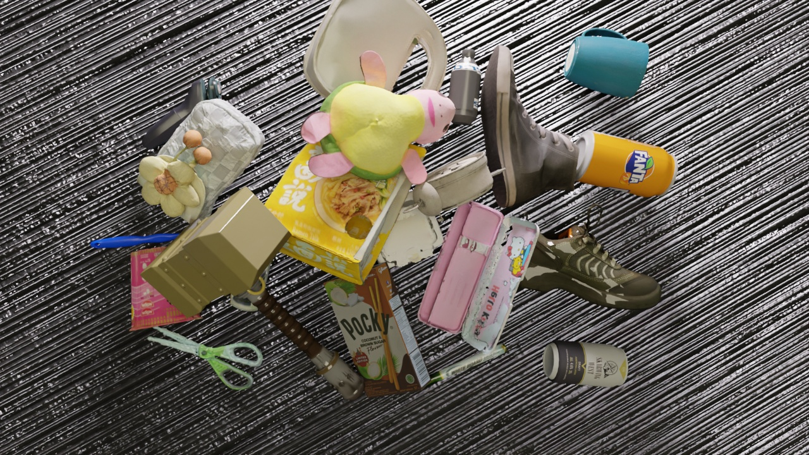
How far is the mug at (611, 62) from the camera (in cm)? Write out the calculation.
Endpoints: (570, 47), (644, 74)
Actual size ≈ 12.1 cm
Size in the image = √((644 - 570)² + (74 - 47)²) = 79 px
Focal length ≈ 580 px
Distance from the camera = focal length × actual size / size in the image = 580 × 12.1 / 79 = 88.8 cm
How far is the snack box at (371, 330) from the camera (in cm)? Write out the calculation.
Endpoints: (373, 267), (418, 390)
Actual size ≈ 19.2 cm
Size in the image = √((418 - 373)² + (390 - 267)²) = 131 px
Distance from the camera = focal length × actual size / size in the image = 580 × 19.2 / 131 = 85.0 cm
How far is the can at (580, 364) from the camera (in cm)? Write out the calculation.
Endpoints: (542, 360), (628, 367)
Actual size ≈ 13.2 cm
Size in the image = √((628 - 542)² + (367 - 360)²) = 86 px
Distance from the camera = focal length × actual size / size in the image = 580 × 13.2 / 86 = 89.0 cm
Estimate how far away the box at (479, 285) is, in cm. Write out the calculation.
Endpoints: (500, 212), (453, 334)
Actual size ≈ 19.4 cm
Size in the image = √((500 - 453)² + (334 - 212)²) = 131 px
Distance from the camera = focal length × actual size / size in the image = 580 × 19.4 / 131 = 85.9 cm
